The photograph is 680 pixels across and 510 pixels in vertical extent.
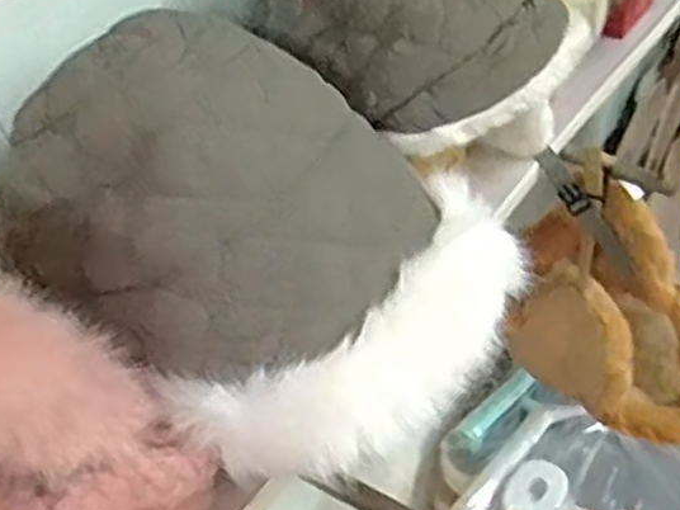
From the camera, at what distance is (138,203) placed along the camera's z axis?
439mm

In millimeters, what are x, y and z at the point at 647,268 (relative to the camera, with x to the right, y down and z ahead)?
(283, 12, 773)

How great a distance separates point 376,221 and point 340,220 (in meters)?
0.02

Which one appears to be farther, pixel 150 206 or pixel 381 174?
pixel 381 174

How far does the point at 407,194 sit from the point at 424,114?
0.209 ft

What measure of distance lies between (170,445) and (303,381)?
84 millimetres

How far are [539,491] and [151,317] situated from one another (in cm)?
86.7

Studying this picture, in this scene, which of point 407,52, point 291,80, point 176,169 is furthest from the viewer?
point 407,52

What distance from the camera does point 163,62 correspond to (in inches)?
17.25

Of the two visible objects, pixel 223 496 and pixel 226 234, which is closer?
pixel 226 234

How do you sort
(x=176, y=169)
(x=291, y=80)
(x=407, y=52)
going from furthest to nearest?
(x=407, y=52) → (x=291, y=80) → (x=176, y=169)

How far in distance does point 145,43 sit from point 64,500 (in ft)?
0.73

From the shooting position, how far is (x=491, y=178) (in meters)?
0.72

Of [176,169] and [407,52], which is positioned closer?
[176,169]

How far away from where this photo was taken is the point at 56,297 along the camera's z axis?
484mm

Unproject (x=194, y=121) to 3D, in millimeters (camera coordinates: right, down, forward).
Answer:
(-66, -64, 429)

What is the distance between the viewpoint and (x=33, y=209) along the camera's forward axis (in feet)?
1.57

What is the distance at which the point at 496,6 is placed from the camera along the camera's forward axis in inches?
21.15

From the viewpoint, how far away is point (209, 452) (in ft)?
1.54

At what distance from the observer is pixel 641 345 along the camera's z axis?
2.898 ft

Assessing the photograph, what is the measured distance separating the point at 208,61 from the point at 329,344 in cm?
15.1

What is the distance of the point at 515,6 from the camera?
550 millimetres

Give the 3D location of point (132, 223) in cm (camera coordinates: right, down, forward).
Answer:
(-9.7, -1.6, 44.4)
